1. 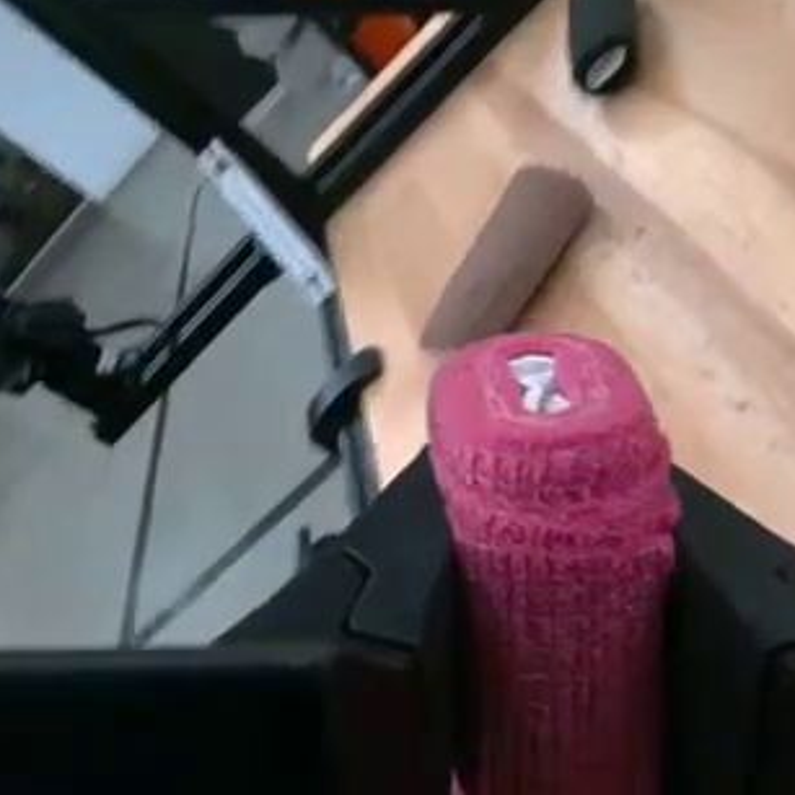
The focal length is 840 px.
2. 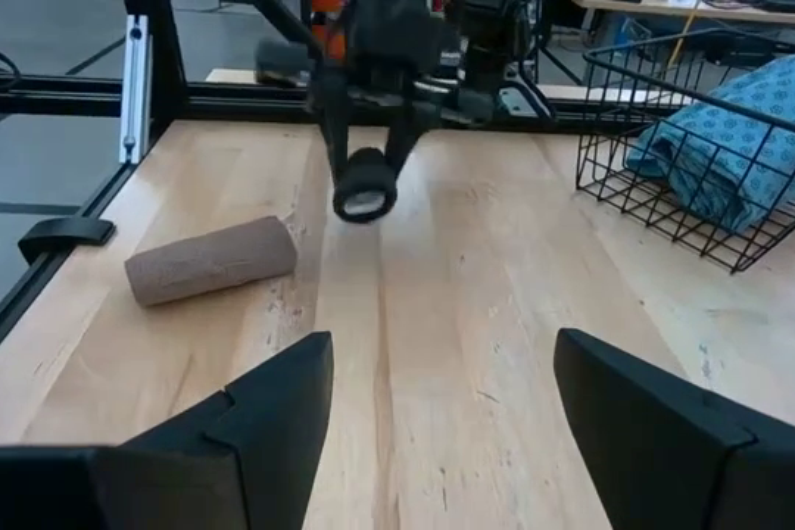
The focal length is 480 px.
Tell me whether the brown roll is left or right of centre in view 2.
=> Left.
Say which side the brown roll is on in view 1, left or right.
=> Right.
